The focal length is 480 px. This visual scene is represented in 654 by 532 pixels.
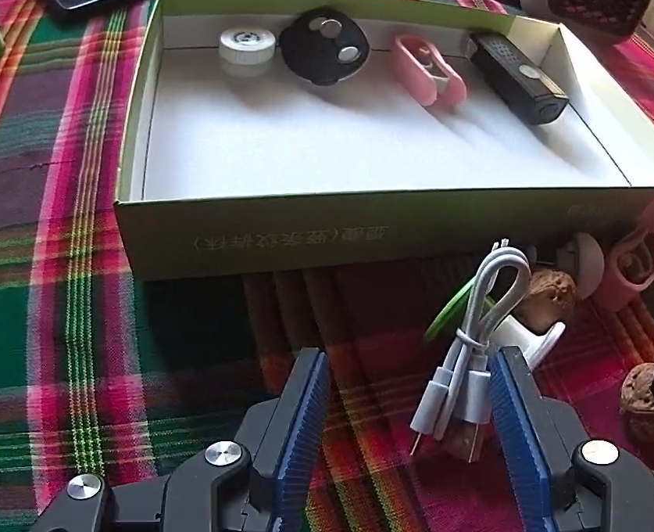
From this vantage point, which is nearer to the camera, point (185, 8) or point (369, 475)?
point (369, 475)

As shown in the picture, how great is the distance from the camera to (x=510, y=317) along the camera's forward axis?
137mm

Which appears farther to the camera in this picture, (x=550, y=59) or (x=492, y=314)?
(x=550, y=59)

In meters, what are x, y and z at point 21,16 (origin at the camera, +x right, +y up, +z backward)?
(-0.209, 0.155, -0.238)

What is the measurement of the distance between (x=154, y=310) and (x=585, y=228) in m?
0.165

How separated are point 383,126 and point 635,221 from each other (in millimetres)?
125

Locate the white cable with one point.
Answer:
(473,348)

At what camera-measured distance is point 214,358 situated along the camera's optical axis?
14.1 cm

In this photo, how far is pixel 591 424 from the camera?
140mm

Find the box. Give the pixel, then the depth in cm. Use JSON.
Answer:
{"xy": [393, 222], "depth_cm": 14.9}

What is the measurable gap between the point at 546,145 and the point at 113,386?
0.225 m

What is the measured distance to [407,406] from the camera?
0.459 ft

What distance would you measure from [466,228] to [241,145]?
3.79 inches

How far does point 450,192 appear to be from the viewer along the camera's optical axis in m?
0.141

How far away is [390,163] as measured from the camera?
198mm

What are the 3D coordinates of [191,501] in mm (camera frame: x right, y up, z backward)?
(-23, -38, -70)

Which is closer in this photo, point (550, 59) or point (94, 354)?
point (94, 354)

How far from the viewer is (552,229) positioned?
17.1 cm

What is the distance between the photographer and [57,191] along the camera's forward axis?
6.58 inches
